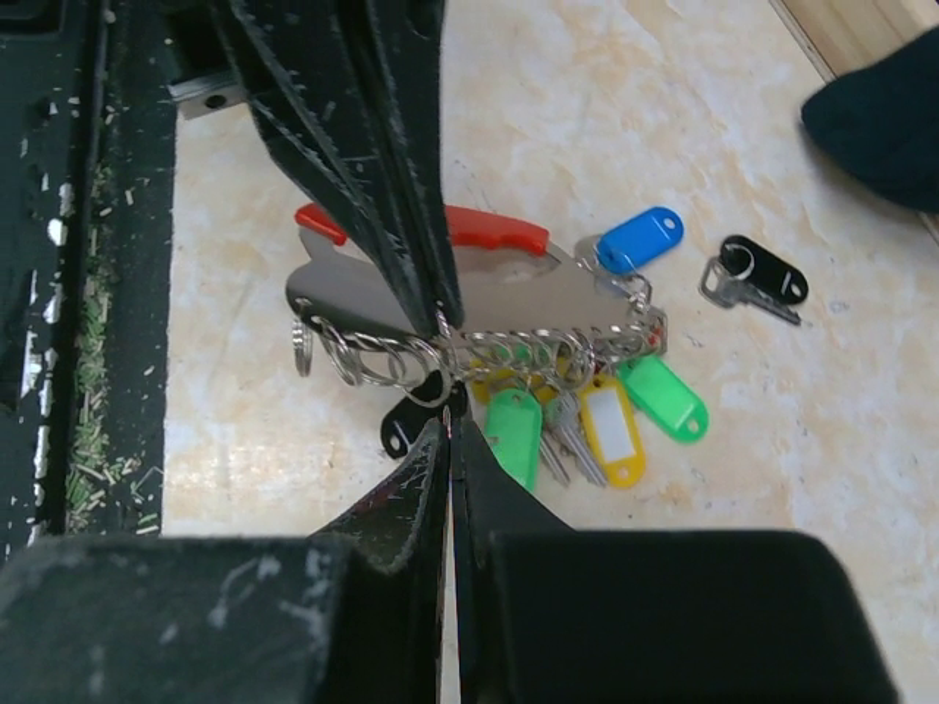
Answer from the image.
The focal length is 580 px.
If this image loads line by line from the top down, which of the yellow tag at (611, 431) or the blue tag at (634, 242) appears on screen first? The blue tag.
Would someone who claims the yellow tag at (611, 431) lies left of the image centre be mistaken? Yes.
